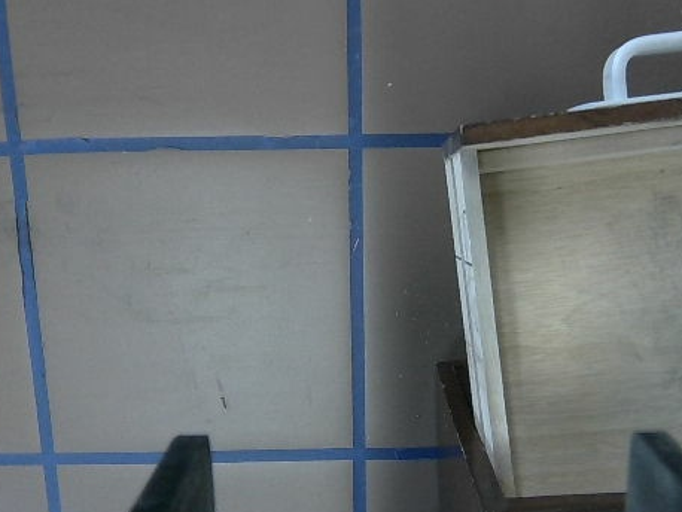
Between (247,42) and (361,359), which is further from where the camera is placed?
(361,359)

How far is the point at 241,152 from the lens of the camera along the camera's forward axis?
49.9 cm

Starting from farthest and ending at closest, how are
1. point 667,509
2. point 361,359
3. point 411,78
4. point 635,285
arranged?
point 361,359 > point 411,78 > point 635,285 > point 667,509

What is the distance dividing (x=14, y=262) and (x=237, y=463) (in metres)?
0.223

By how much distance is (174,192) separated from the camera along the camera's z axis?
506 mm

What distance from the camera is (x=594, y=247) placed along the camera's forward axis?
382mm

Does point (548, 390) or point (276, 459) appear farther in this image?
point (276, 459)

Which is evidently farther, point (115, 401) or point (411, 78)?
point (115, 401)

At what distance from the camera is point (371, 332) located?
0.517m

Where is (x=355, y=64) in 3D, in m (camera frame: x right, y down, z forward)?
(0.010, -0.133, 0.485)

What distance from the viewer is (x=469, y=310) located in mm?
372

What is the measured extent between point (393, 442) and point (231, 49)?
1.023 ft

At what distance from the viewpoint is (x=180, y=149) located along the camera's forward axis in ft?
1.641

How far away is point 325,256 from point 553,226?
0.595 feet

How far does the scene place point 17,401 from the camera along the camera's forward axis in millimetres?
537

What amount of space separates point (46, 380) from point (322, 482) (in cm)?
22.3

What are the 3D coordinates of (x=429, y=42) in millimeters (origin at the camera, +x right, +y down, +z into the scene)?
(61, -147, 481)

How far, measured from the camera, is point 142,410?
534 mm

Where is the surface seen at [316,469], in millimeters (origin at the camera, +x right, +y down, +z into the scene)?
(-19, 166, 537)

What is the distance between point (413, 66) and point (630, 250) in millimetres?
199

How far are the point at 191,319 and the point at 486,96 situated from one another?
268 millimetres

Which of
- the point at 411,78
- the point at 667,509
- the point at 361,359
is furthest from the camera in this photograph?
the point at 361,359

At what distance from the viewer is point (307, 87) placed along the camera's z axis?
0.489 metres
